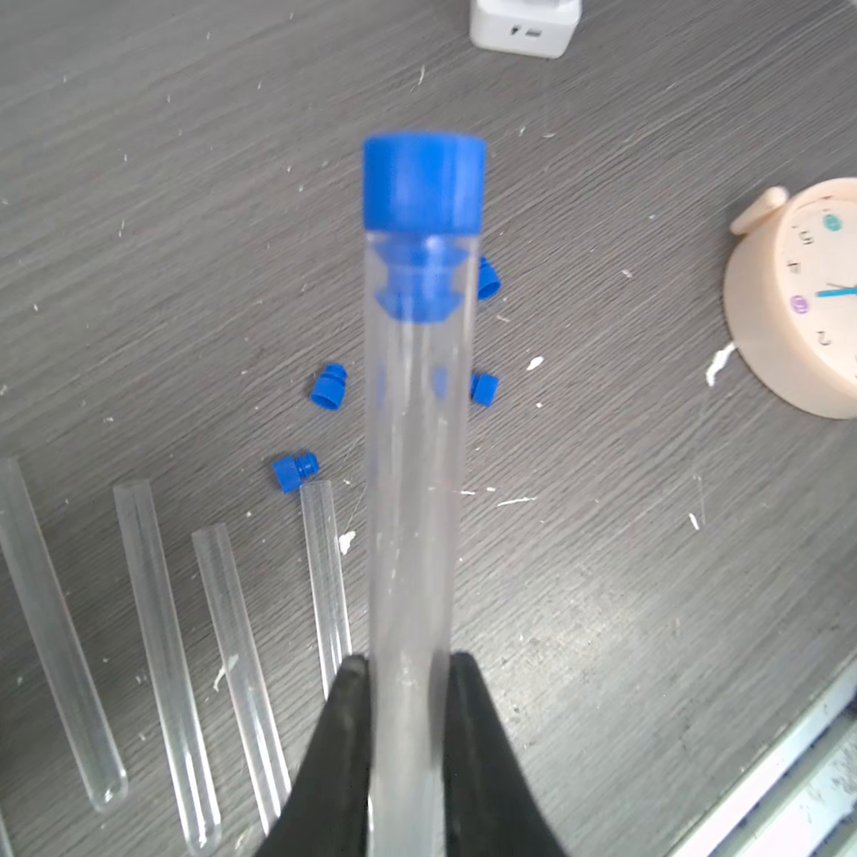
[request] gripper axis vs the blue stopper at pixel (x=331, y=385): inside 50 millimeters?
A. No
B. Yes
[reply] B
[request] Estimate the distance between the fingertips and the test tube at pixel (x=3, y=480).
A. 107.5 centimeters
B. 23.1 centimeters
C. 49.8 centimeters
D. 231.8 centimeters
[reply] B
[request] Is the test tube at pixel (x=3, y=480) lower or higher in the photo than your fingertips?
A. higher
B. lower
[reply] A
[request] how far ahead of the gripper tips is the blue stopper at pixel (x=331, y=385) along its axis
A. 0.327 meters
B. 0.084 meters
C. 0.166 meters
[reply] C
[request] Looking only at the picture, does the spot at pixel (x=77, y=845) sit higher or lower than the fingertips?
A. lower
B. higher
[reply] A
